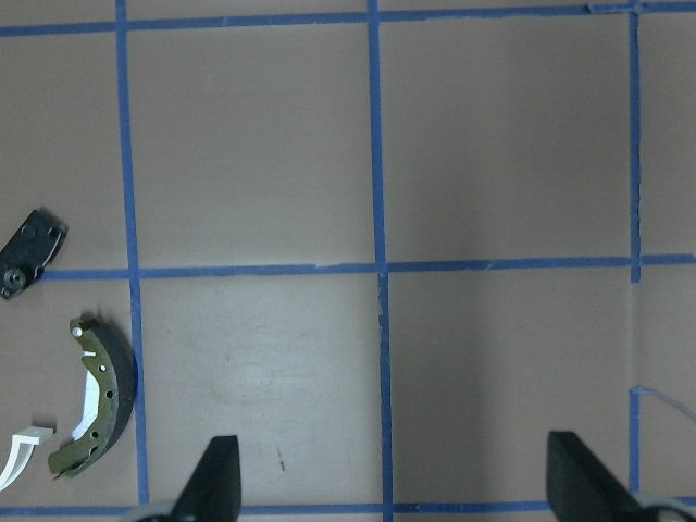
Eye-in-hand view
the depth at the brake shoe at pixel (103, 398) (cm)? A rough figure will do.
Around 47 cm

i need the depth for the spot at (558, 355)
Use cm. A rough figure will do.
Around 49 cm

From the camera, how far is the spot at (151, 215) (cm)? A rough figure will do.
Around 48 cm

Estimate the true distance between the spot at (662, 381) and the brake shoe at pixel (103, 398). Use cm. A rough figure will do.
Around 53 cm

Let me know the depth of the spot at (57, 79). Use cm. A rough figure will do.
Around 48 cm

